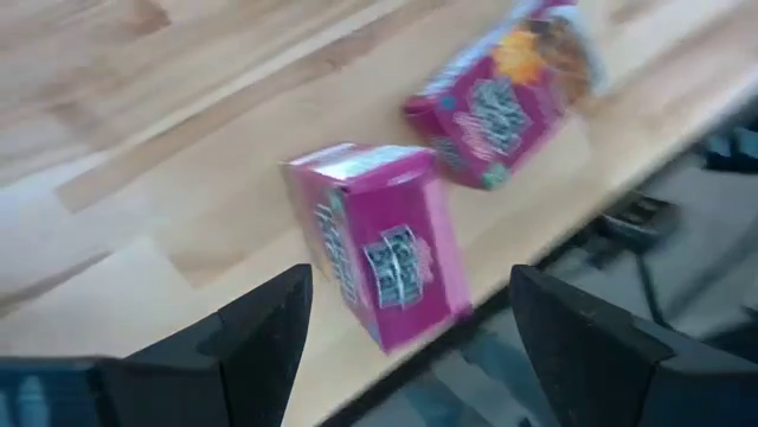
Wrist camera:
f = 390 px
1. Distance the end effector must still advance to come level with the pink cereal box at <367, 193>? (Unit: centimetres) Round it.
Something like 3 centimetres.
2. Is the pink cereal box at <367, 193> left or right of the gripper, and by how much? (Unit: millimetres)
Best guess: 15 millimetres to the left.
